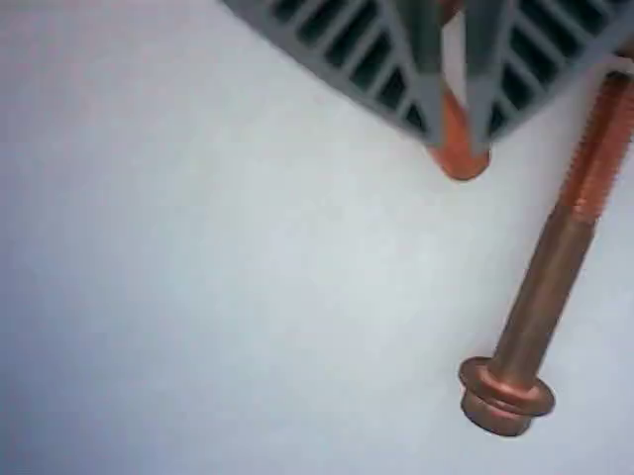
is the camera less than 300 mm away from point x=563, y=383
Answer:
Yes.
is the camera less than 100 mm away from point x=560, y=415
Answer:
No.
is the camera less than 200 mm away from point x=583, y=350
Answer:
Yes.
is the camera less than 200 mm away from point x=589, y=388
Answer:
Yes.
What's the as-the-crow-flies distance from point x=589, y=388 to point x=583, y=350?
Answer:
My estimate is 1.2 cm.
